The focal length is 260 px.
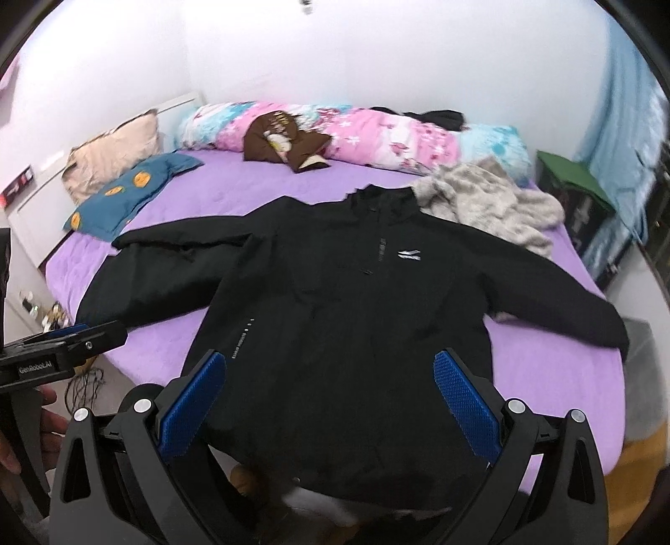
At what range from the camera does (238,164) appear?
1.073 meters

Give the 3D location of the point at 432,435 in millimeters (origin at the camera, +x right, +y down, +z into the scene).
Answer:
(154, 234, 314)

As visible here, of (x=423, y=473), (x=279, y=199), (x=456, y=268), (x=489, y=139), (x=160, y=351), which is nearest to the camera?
(x=423, y=473)

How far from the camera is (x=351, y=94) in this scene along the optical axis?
116.8 centimetres

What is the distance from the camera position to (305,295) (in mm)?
479

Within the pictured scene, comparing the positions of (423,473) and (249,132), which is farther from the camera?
(249,132)

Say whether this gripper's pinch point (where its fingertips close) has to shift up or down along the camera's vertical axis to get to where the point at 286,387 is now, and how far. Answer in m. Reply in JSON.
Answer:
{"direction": "down", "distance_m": 0.121}

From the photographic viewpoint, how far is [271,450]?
29.2 centimetres

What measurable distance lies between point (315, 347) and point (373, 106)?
4.430 feet

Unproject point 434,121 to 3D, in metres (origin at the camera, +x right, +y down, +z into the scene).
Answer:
(0.518, -0.777, 1.019)

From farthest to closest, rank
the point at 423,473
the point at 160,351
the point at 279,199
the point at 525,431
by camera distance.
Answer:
1. the point at 279,199
2. the point at 160,351
3. the point at 423,473
4. the point at 525,431

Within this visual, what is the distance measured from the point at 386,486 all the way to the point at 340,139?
1.181 meters

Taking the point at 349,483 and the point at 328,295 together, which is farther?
the point at 328,295

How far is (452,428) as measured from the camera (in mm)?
322

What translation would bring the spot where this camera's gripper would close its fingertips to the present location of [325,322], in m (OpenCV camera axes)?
(-0.007, 0.036, 0.308)

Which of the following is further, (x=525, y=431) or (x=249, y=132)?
(x=249, y=132)

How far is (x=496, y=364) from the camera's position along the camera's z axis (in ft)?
1.330

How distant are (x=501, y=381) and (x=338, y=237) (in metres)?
0.484

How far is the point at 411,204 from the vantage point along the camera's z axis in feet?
2.332

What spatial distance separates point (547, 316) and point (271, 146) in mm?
1200

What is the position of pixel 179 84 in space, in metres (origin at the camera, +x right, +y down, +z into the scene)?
(-1.068, -1.381, 1.191)

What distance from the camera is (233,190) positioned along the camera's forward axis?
898mm

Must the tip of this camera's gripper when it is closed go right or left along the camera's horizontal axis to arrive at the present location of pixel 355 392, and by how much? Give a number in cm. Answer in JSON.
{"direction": "right", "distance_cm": 3.8}

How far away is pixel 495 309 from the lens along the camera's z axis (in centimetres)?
47.0

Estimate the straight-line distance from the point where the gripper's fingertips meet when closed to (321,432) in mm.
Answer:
251

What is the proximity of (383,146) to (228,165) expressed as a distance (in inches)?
28.20

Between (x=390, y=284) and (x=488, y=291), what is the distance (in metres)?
0.222
